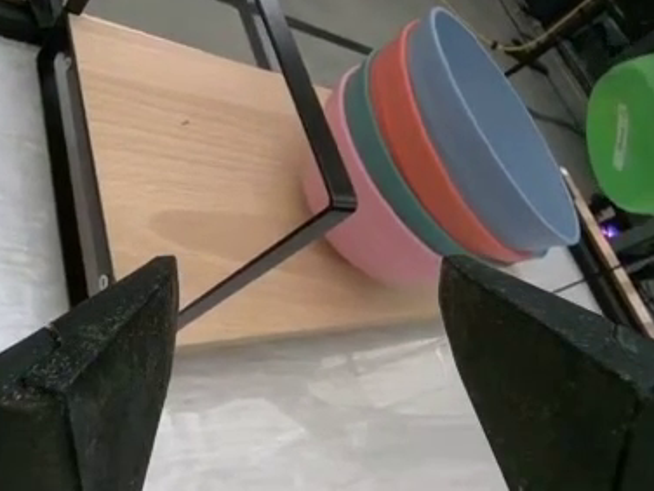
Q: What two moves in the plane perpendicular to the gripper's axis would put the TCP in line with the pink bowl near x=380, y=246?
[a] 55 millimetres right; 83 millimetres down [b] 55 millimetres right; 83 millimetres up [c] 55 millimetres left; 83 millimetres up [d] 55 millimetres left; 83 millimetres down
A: a
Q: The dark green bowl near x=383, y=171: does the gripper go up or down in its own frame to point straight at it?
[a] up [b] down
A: b
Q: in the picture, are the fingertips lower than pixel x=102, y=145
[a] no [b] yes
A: b
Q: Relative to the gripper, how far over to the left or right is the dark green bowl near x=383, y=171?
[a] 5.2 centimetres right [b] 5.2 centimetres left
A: a
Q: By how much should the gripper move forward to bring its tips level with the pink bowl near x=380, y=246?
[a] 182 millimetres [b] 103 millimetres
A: a
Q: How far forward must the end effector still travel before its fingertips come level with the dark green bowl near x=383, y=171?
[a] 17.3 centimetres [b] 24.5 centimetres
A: a
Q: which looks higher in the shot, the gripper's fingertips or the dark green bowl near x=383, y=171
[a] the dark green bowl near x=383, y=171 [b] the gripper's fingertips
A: a
